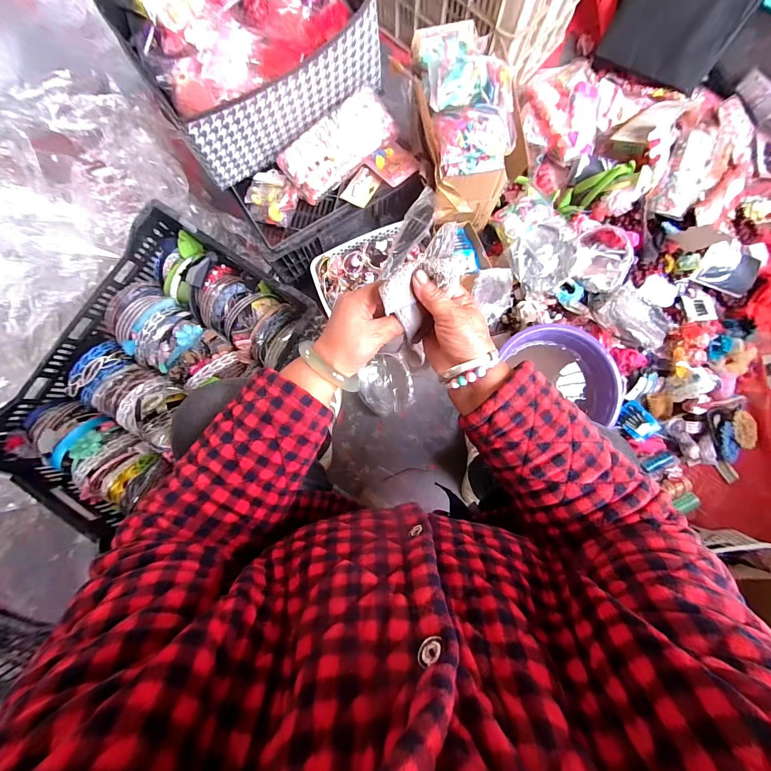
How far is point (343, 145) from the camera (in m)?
0.61
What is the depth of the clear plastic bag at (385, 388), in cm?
81.6
